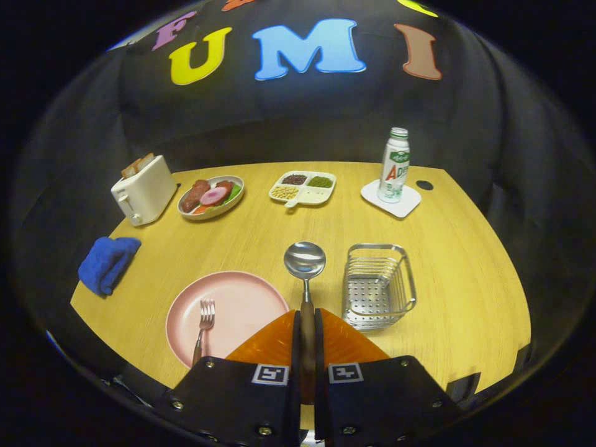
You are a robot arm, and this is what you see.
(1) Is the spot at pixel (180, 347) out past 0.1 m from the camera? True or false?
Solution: true
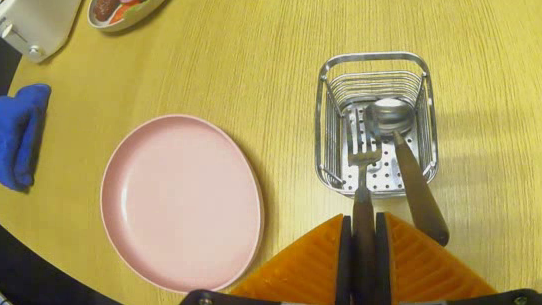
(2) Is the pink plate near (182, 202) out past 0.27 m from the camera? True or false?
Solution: true
